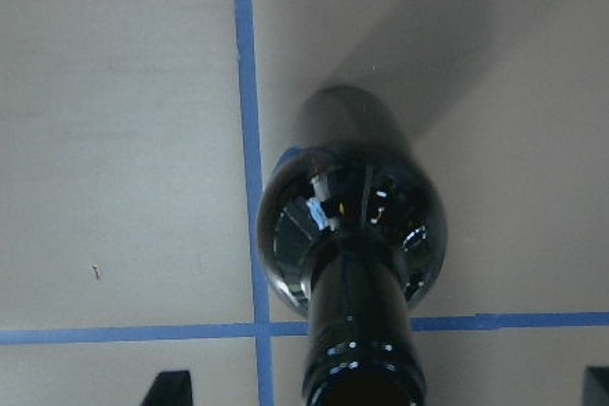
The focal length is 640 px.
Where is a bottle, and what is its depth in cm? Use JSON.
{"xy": [350, 221], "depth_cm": 21.8}
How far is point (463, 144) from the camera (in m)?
0.384
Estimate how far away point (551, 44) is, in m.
0.370
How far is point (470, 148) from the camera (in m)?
0.385
